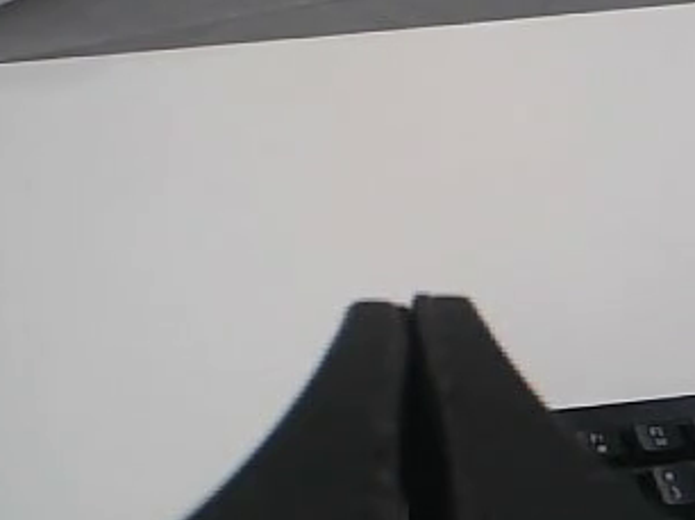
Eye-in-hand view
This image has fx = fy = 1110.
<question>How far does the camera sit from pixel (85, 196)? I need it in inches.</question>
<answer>20.4 inches</answer>
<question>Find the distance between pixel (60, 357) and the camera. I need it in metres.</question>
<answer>0.433 metres</answer>
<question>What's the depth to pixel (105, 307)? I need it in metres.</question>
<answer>0.454 metres</answer>
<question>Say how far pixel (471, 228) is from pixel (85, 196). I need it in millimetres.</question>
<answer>178 millimetres</answer>
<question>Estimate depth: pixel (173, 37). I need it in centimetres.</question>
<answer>102.3 centimetres</answer>
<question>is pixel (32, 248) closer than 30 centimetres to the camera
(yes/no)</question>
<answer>no</answer>
